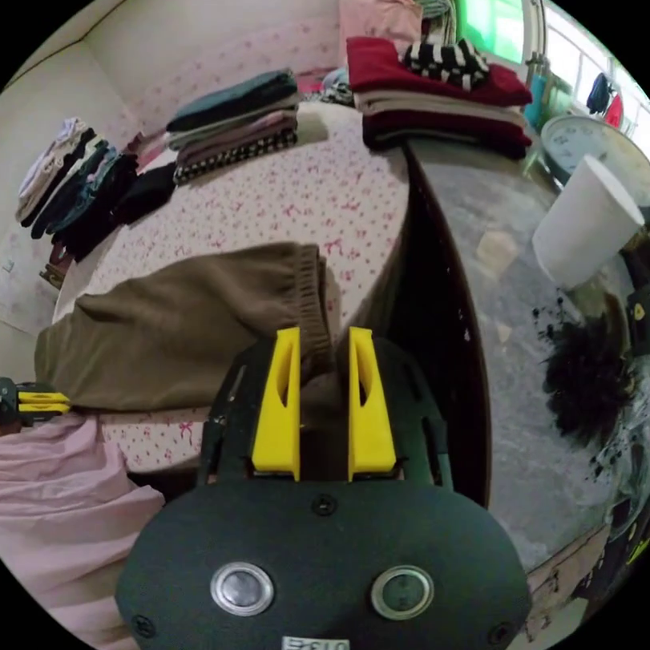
Operator: Would pixel <183, 392> be farther from the viewpoint than pixel <345, 216>?
[a] No
[b] Yes
Robot: [a] No
Operator: How far is pixel <172, 379> from pixel <302, 226>?
[a] 25.0 in
[b] 12.7 in
Robot: [b] 12.7 in
Operator: Pick the nearer of pixel <302, 226> and pixel <172, 379>.
[a] pixel <172, 379>
[b] pixel <302, 226>
Robot: [a] pixel <172, 379>
Operator: What is the depth value of pixel <476, 187>?
[a] 11.5 in
[b] 23.8 in
[c] 5.5 in
Robot: [a] 11.5 in
